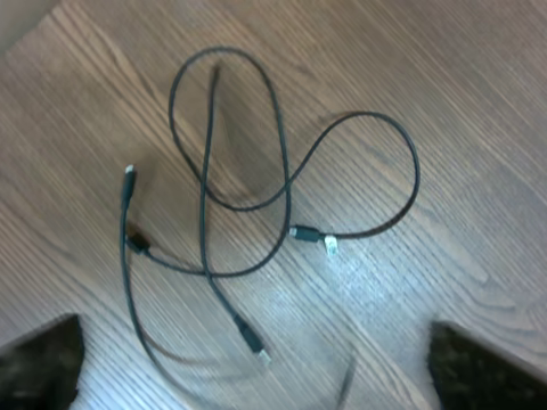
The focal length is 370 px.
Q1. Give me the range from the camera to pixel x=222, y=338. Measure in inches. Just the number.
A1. 13.7

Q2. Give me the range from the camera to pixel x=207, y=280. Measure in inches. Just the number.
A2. 13.7

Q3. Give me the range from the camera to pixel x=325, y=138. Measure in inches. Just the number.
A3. 14.0

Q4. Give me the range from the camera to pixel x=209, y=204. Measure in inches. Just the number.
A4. 13.8

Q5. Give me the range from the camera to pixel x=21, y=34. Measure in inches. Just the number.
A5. 13.5

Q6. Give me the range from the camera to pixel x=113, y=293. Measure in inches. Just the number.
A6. 13.5

